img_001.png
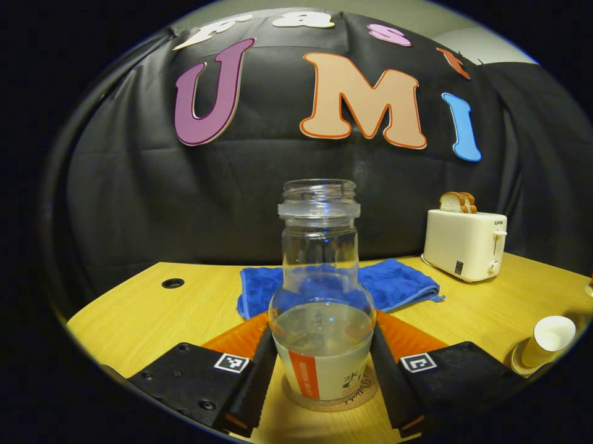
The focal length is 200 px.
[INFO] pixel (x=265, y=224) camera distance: 442 millimeters.
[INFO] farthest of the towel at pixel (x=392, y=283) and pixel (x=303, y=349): The towel at pixel (x=392, y=283).
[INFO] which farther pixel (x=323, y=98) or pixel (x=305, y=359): Pixel (x=323, y=98).
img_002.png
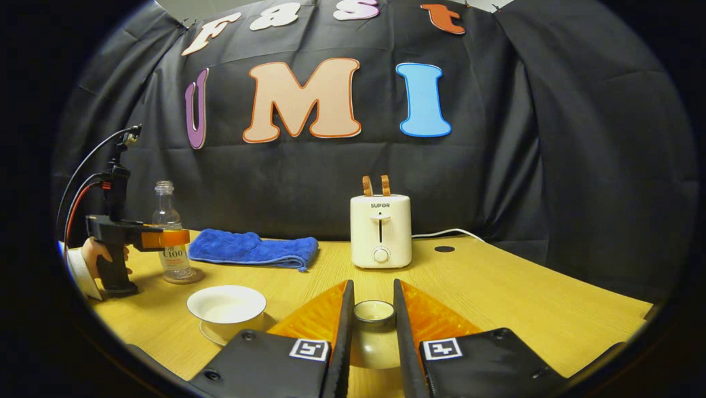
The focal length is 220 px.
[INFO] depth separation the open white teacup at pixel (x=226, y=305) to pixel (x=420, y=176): 473 millimeters.
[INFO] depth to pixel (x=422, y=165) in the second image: 650 millimeters.
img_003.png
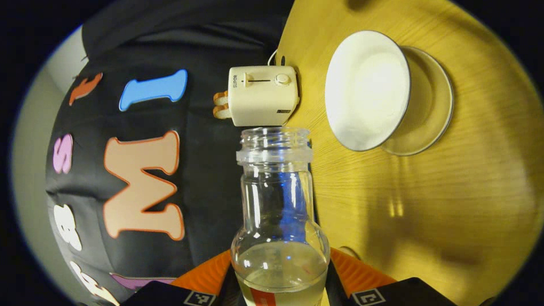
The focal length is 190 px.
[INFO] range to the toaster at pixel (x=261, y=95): 368 millimeters.
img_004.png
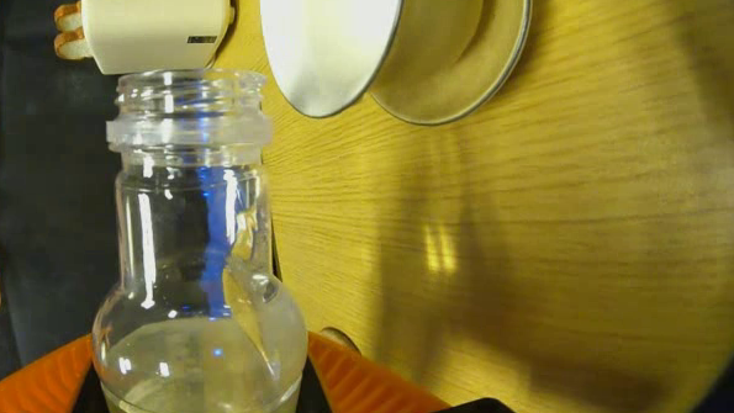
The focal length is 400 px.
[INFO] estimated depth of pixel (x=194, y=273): 86 millimeters.
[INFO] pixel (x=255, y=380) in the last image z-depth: 92 millimeters.
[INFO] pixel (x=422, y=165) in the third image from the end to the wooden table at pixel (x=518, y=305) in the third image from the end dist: 532 millimeters.
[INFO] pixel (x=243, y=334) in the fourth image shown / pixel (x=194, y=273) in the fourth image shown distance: 23 millimeters.
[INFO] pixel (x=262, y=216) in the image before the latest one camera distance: 90 millimeters.
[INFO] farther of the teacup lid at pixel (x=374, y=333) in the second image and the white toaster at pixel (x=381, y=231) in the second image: The white toaster.
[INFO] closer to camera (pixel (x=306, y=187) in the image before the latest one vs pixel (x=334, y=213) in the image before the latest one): Pixel (x=306, y=187) in the image before the latest one.
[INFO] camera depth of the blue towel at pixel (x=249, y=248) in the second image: 499 millimeters.
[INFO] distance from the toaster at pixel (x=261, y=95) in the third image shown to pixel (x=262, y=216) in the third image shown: 329 millimeters.
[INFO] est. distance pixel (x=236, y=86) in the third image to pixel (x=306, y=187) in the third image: 335 millimeters.
